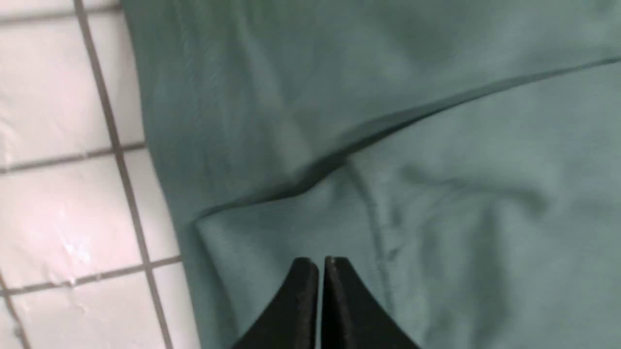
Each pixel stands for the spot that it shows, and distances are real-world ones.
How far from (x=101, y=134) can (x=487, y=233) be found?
0.443 feet

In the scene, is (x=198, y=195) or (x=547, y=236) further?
(x=547, y=236)

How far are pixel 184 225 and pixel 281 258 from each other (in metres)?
0.035

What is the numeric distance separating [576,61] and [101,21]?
148 mm

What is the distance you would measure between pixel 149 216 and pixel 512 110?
0.125m

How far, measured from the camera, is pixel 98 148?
0.135 meters

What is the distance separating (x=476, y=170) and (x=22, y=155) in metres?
0.146

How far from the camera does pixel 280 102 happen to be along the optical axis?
0.137 m

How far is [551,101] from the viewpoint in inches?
5.85

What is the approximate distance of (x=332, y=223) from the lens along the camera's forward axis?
15.2 cm

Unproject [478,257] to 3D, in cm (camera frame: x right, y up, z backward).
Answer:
(6.1, -2.9, -16.3)

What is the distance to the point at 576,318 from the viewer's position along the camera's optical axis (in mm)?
176

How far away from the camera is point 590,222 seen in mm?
164

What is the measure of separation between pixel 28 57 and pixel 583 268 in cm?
20.2

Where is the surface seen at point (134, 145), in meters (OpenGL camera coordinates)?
(-0.055, 0.011, -0.136)

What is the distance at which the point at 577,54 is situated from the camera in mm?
145

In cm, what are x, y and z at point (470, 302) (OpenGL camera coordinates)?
(6.0, -4.7, -16.8)

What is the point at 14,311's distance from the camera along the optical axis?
0.147 meters

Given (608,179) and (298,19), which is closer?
(298,19)

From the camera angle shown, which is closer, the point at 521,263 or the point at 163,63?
the point at 163,63

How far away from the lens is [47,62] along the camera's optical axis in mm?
126
